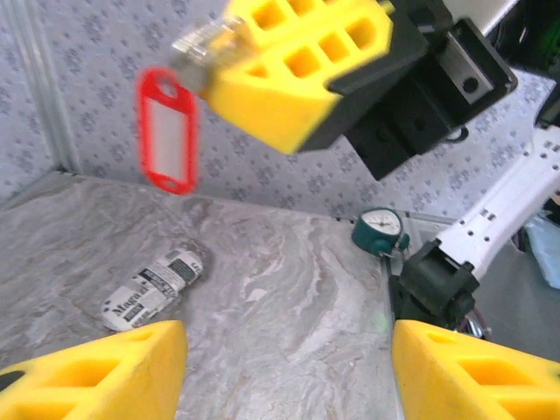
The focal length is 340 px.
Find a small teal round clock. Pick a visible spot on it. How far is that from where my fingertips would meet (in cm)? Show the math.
Where the fingertips would meet: pixel (289, 339), depth ≈ 9.3 cm
Small teal round clock: pixel (378, 234), depth ≈ 61.4 cm
Forward = object depth - fingertip depth = 61.4 - 9.3 = 52.1 cm
Right of the fingertips ≈ 16.7 cm
Down from the fingertips ≈ 0.7 cm
Straight-line distance = √(forward² + right² + down²) = √(52.1² + 16.7² + 0.7²) = 54.7 cm
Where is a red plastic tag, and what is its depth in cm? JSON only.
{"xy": [168, 111], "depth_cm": 11.2}
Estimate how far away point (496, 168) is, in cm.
68.0
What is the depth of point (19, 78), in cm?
67.0
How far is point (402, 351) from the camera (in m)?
0.086
